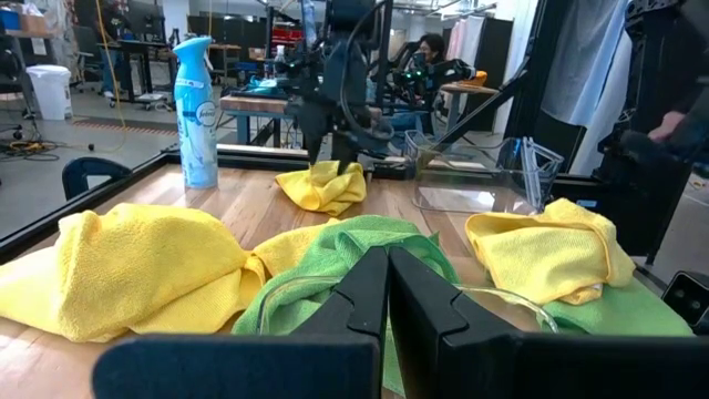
Input: To move the yellow towel near (550, 254) to the centre of the picture, should it be slid right or left? Answer in JSON.
Output: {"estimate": "left"}
Input: After a horizontal flip of this frame, like a selfie preview, where would the yellow towel near (550, 254) appear: left or right? Answer in JSON.
Output: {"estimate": "left"}
Input: Once the photo is flipped top to bottom, which side of the frame holds the green towel near (628, 311), right or left? Answer in JSON.
Output: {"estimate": "right"}
